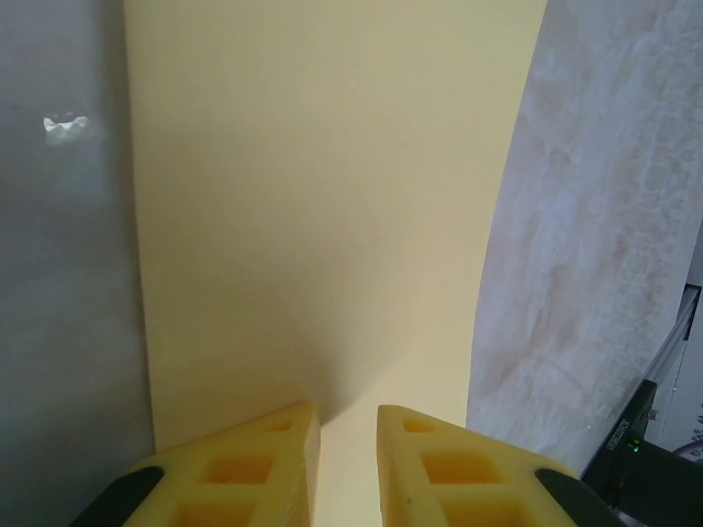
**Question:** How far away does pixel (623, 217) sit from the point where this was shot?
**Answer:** ~22.7 cm

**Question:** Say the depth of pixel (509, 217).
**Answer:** ~13.6 cm

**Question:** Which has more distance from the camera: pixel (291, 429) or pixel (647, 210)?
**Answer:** Pixel (647, 210)

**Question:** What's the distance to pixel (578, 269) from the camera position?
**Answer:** ~19.5 cm

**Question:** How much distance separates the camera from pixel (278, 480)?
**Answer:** ~6.1 cm

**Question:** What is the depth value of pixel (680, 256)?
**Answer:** ~38.4 cm

